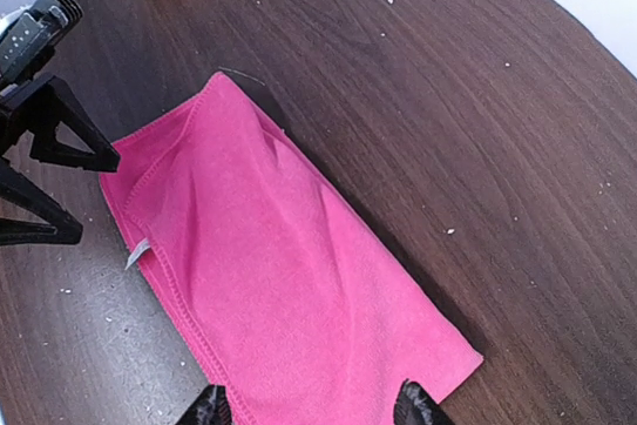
Quick one, camera's view: which side of the small white label at x=142, y=248 is closer to the gripper, right or left? Right
If a printed copy of the photo were rotated by 180 degrees once, where would the small white label at x=142, y=248 be, right or left? Right
